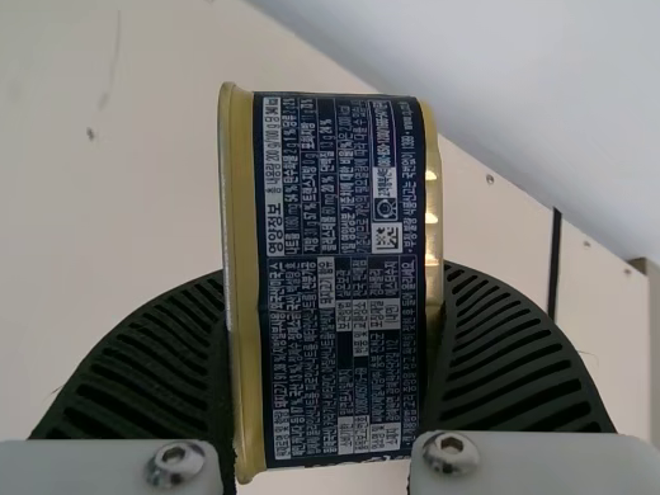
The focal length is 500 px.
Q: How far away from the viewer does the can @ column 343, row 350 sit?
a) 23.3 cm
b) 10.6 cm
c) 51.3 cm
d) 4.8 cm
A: b
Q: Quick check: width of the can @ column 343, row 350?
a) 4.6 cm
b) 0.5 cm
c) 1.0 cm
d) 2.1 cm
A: a
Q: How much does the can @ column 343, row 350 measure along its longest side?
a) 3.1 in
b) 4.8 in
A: a
